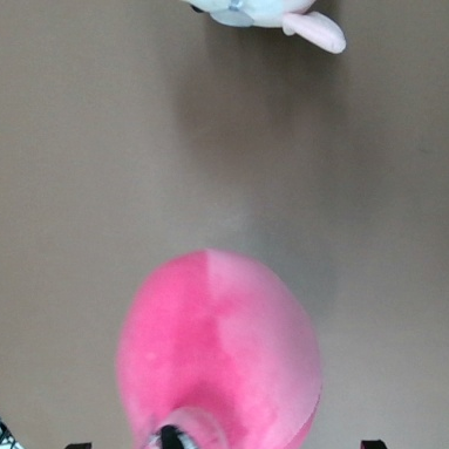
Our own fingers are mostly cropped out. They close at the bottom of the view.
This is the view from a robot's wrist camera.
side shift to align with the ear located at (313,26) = right by 4.7 cm
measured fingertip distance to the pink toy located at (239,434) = 14.3 cm
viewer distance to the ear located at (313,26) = 27.7 cm
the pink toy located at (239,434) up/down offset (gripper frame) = down by 5.6 cm
